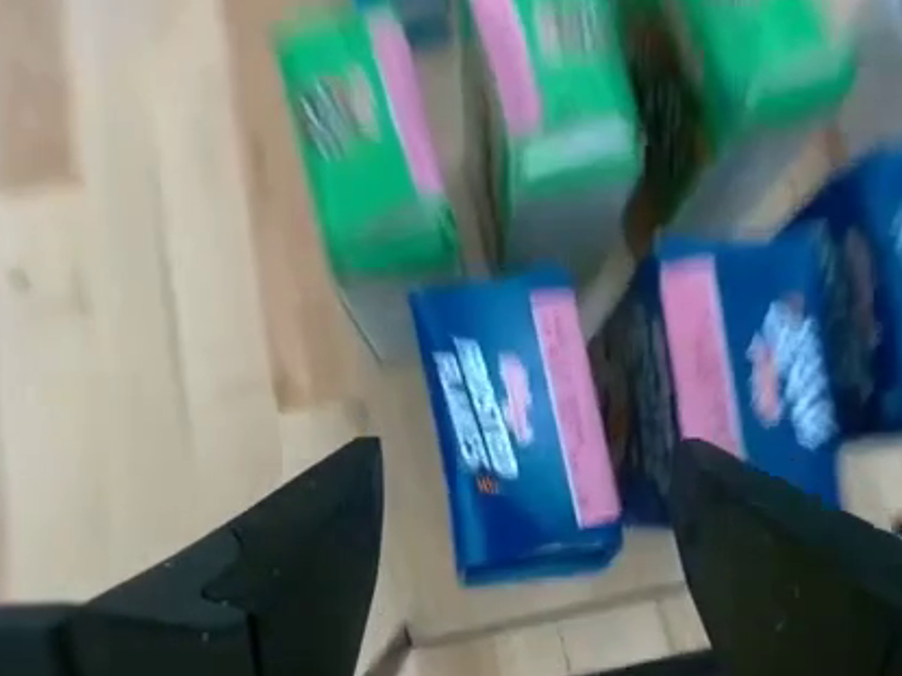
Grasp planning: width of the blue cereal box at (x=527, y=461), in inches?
roughly 1.6in
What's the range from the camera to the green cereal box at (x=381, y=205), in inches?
roughly 7.0in
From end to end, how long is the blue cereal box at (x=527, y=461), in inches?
roughly 2.9in
